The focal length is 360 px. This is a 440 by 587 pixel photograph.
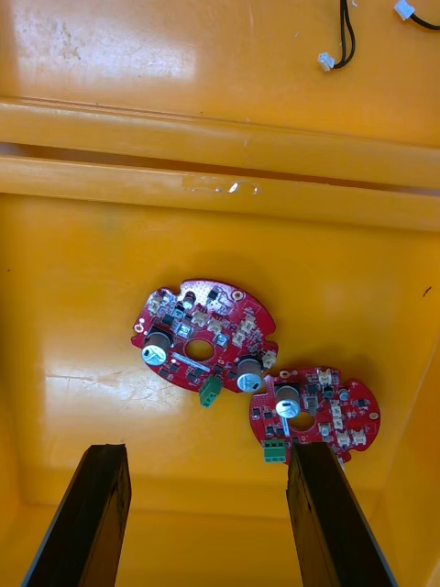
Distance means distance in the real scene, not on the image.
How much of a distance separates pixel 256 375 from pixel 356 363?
0.077 m

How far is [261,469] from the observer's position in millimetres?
286

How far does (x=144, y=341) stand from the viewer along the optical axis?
23.6 centimetres

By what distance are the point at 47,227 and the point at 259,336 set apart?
5.84 inches

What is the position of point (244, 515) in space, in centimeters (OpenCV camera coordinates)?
(2.8, 19.7, 30.5)

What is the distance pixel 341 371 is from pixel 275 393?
1.94 inches

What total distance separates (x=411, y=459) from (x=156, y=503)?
8.08 inches

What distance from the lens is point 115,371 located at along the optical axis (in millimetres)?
254

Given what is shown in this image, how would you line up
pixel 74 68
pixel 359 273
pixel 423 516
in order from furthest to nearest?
pixel 423 516
pixel 359 273
pixel 74 68

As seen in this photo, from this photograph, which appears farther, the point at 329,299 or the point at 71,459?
the point at 71,459

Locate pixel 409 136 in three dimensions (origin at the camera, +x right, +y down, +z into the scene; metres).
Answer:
(0.111, -0.083, 0.200)

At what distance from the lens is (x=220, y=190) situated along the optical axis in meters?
0.151

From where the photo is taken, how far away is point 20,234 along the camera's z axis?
0.219 m

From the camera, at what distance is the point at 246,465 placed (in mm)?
285

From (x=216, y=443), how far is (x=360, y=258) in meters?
0.173

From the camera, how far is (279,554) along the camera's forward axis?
0.934ft

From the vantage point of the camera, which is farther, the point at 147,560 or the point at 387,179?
the point at 147,560

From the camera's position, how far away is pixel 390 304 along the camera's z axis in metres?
0.237

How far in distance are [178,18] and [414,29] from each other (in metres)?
0.121

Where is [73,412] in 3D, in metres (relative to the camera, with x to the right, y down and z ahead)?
(-0.102, 0.095, 0.266)

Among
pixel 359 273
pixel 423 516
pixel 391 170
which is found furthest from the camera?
pixel 423 516

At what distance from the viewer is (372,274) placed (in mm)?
229

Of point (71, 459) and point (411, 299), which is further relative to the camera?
point (71, 459)
